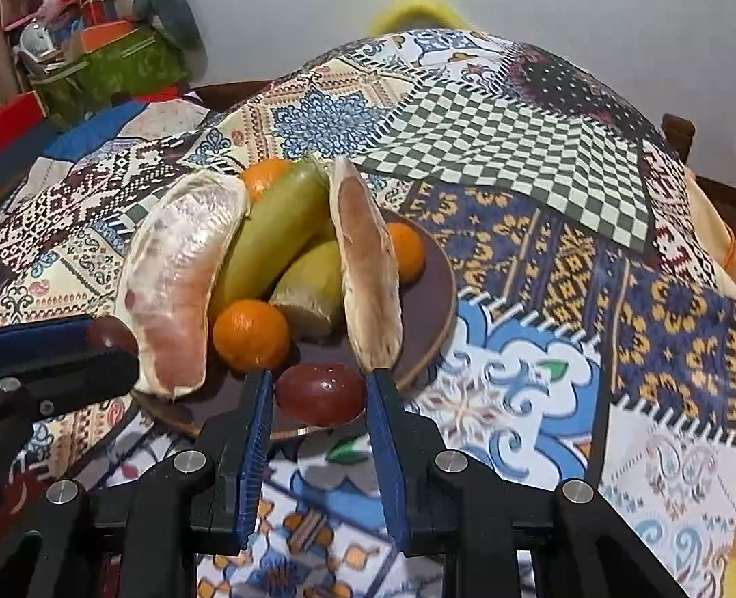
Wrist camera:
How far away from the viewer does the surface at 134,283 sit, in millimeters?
181 millimeters
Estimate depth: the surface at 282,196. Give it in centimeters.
20.2 centimeters
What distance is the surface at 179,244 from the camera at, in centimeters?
18.7 centimeters
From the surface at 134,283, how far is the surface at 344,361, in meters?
0.110 meters
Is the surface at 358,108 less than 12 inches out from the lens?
No
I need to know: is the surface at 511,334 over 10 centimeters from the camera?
Yes
